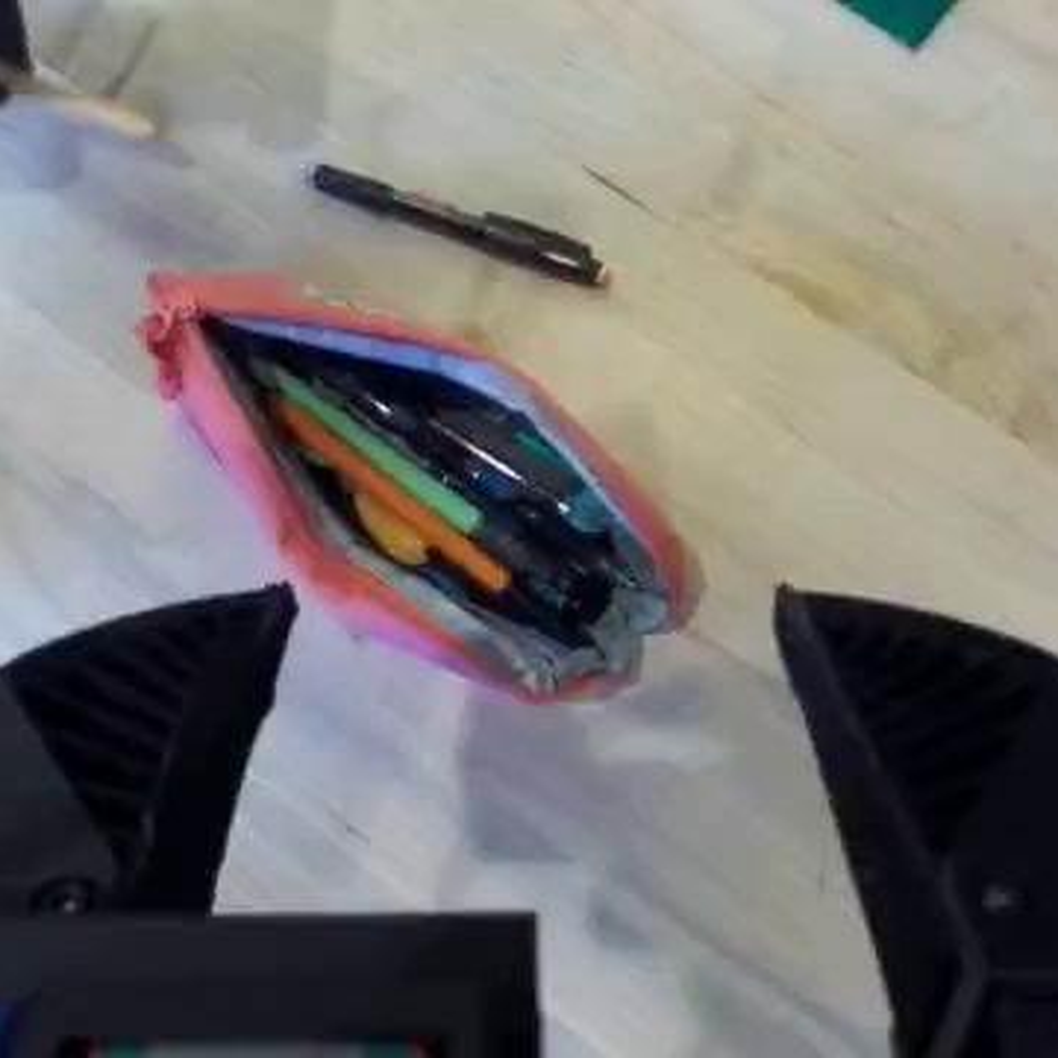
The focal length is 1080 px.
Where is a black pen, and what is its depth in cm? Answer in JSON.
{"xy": [495, 233], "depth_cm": 43.9}
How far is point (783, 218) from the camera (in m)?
0.434
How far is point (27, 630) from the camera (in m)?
0.452
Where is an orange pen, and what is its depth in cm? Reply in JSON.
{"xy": [448, 542], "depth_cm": 39.2}
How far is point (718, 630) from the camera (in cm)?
41.9
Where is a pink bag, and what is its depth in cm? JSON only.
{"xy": [213, 310], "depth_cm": 35.9}
